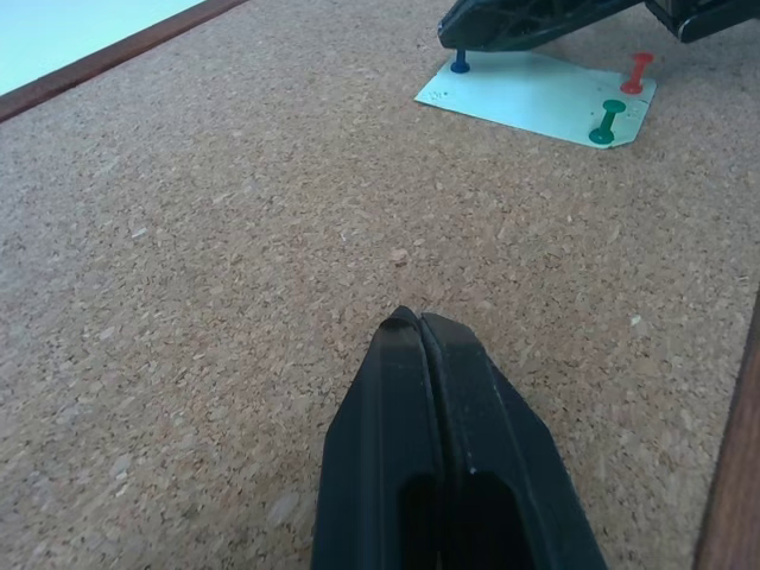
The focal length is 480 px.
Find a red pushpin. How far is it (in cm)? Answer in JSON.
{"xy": [637, 73], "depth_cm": 17.1}
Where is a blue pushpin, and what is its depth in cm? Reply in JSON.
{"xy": [460, 63], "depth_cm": 18.7}
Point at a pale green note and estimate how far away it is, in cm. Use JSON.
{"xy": [534, 95], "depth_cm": 17.5}
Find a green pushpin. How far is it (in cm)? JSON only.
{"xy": [609, 120], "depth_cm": 15.3}
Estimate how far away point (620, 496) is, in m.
0.086
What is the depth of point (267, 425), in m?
0.099
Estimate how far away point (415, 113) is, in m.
0.173
